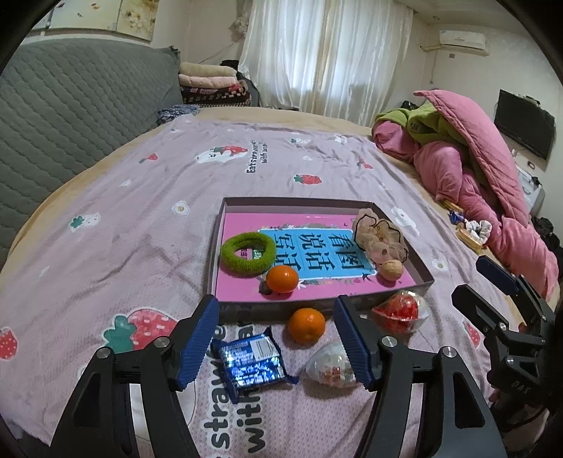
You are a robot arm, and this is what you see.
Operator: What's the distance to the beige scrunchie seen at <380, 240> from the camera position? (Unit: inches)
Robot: about 13 in
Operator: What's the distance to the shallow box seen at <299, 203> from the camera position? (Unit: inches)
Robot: about 16 in
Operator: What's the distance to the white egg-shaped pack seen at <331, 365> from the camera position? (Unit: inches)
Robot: about 7 in
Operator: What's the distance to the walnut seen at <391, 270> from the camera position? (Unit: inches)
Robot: about 11 in
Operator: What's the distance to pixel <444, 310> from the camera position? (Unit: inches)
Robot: about 10 in
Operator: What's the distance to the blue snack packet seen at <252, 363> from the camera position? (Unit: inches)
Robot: about 7 in
